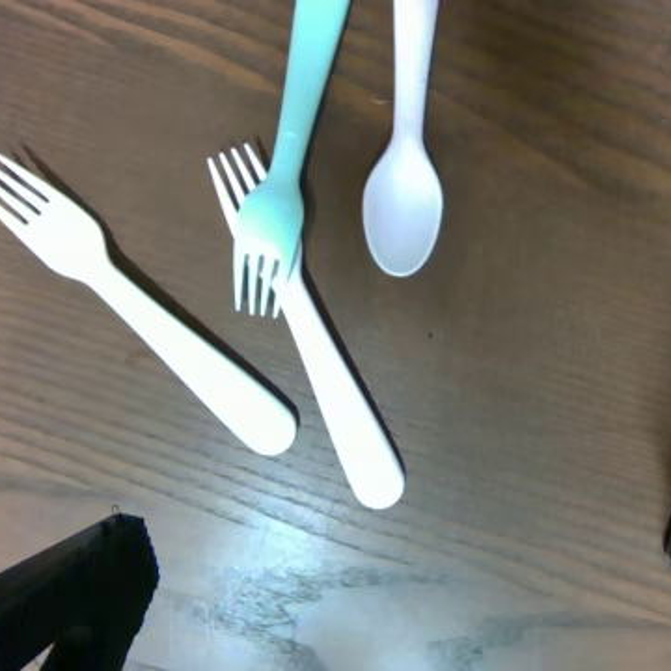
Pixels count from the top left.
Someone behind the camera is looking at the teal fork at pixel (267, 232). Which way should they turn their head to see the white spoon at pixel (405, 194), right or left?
right
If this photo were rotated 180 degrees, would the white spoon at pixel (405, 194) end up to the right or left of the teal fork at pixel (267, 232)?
left
